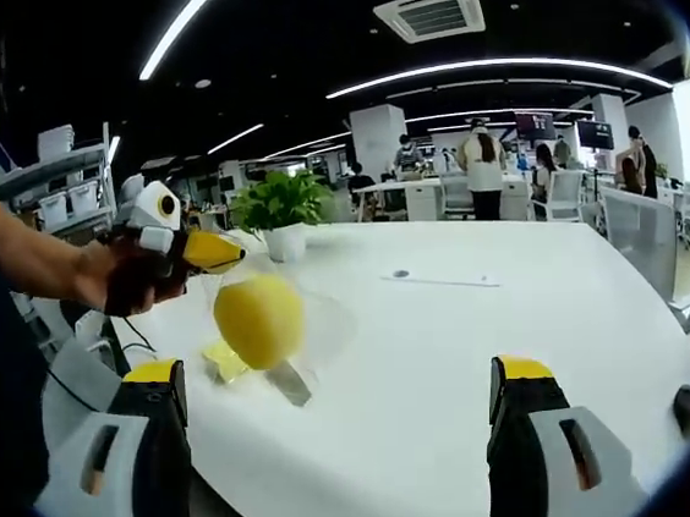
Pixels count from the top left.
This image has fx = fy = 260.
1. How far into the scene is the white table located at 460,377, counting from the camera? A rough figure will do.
30 centimetres.
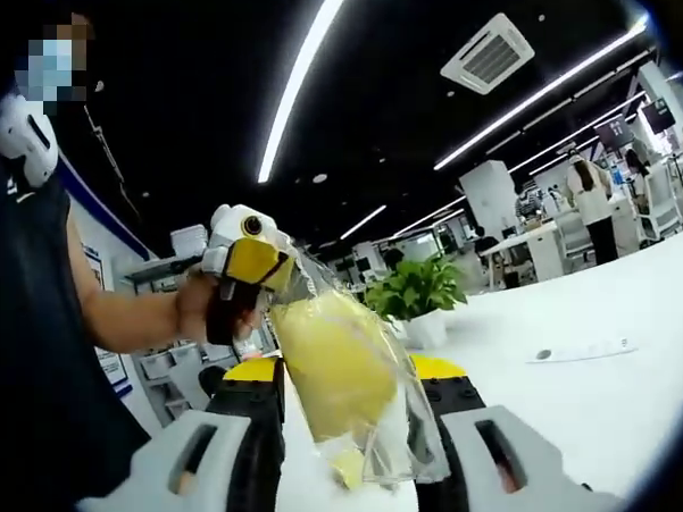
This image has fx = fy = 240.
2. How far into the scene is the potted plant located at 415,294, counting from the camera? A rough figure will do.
71 centimetres.
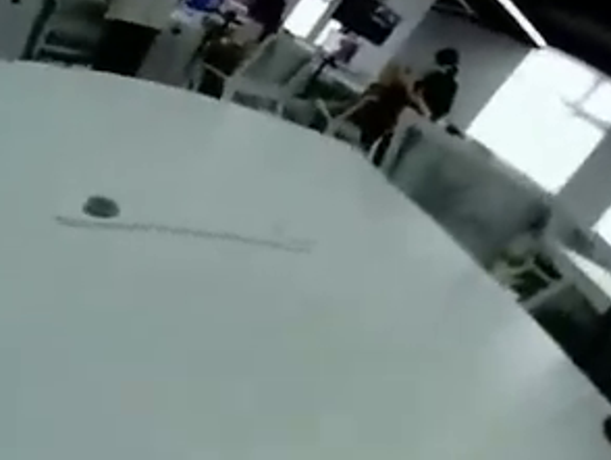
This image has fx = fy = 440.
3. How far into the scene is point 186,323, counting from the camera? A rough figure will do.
32 centimetres.
